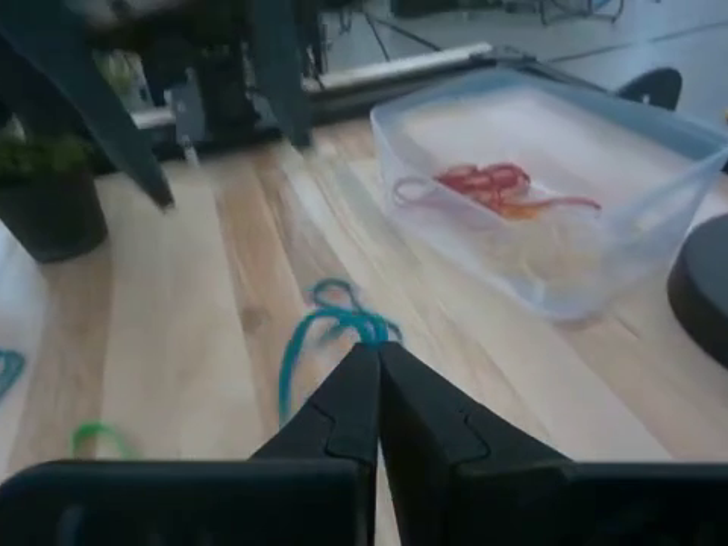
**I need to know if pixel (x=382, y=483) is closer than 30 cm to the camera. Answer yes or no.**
Yes

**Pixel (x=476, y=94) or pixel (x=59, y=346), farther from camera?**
Pixel (x=476, y=94)

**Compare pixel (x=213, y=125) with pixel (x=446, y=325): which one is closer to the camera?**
Pixel (x=446, y=325)

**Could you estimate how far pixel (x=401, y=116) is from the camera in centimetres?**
Roughly 56.3 cm

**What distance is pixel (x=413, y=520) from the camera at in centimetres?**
Roughly 7.8 cm

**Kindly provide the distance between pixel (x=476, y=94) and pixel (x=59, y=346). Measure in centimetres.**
Roughly 50.8 cm

